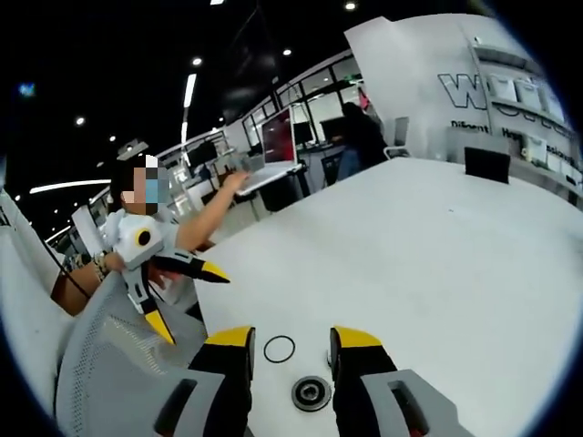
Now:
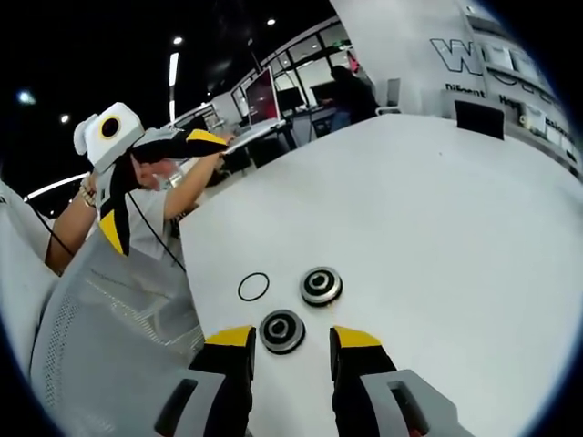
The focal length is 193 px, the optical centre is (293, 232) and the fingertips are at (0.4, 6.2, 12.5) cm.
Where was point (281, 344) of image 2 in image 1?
[309, 405]
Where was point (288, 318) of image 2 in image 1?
[317, 383]
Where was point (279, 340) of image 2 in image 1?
[308, 402]
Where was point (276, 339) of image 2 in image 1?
[306, 401]
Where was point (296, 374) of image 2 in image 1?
[321, 427]
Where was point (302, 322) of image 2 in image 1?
[329, 386]
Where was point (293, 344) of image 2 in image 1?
[322, 405]
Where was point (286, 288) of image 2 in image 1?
[313, 354]
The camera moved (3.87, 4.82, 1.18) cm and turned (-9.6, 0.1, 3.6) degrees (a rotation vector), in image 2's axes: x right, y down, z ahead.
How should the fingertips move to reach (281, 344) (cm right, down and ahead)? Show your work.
Same point in image 1: (309, 405)
Lens distortion: too large to triangulate
Estimated depth ≈ 14.7 cm
Right of the camera ≈ -1.1 cm
Down from the camera ≈ 9.8 cm
Offset = (right, down, depth) − fingertips = (-1.1, 9.8, 14.7) − (0.4, 6.2, 12.5) = (-1.5, 3.6, 2.2) cm
Would the fingertips close on that exact spot? no
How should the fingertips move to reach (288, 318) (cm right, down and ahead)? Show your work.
Same point in image 1: (317, 383)
Lens distortion: too large to triangulate
Estimated depth ≈ 16.5 cm
Right of the camera ≈ -0.5 cm
Down from the camera ≈ 7.9 cm
Offset = (right, down, depth) − fingertips = (-0.5, 7.9, 16.5) − (0.4, 6.2, 12.5) = (-0.9, 1.7, 4.0) cm
Would the fingertips close on that exact spot? no
